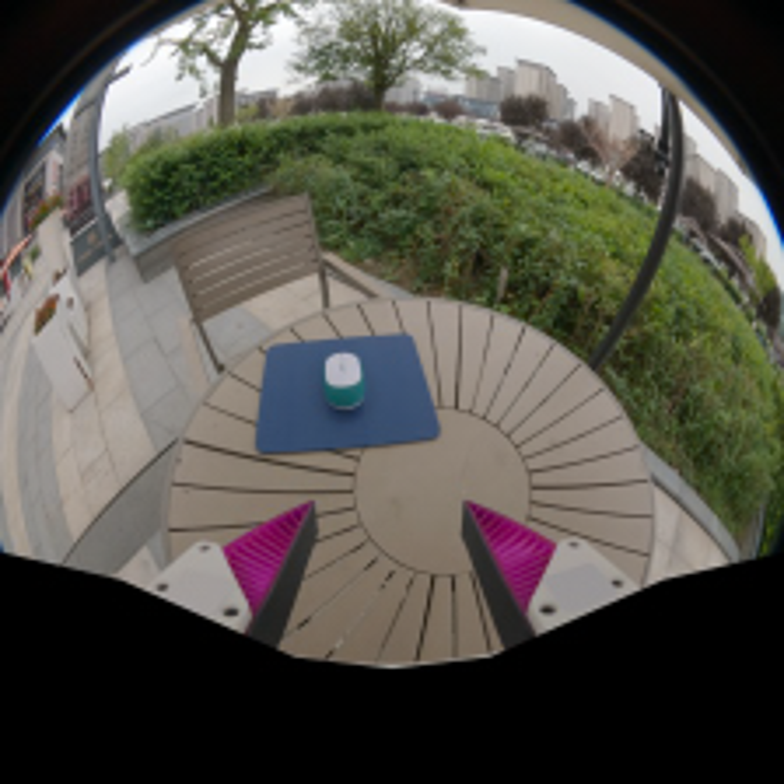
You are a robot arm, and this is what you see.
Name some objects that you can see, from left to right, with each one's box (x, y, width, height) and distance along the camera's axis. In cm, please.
- brown slatted chair: [172, 196, 210, 175]; 76.8 cm
- blue placemat: [256, 336, 185, 119]; 44.4 cm
- teal and white container: [326, 354, 38, 56]; 40.7 cm

